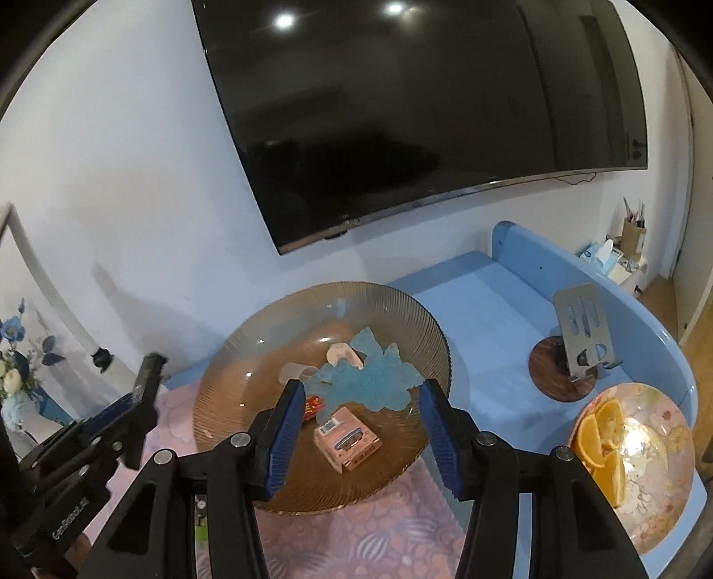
* **closest between the blue table near (481, 303) and the pink box near (348, 438):** pink box
* **closest between the pink patterned mat near (379, 535) and the point at (266, 299):** pink patterned mat near (379, 535)
* **closest between the point at (328, 342) and the television near (424, 111):** television near (424, 111)
* **closest between the round wooden coaster near (553, 374) and the metal phone stand near (579, 329):** metal phone stand
* **closest between the point at (227, 170) and the point at (562, 315):** point at (562, 315)
* **closest between the point at (343, 305) and the point at (476, 452):** point at (476, 452)
